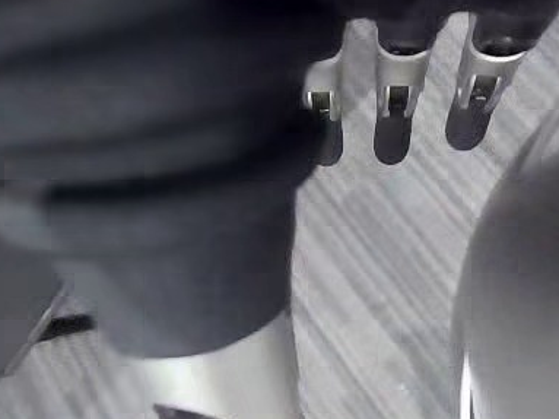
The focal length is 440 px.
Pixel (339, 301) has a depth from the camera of 688 millimetres.
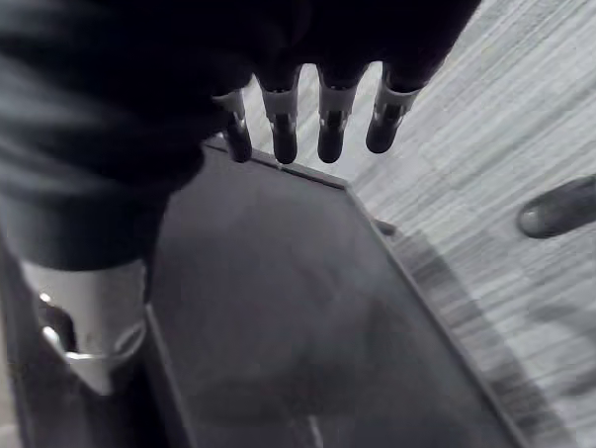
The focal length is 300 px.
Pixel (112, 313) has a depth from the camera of 67 millimetres.
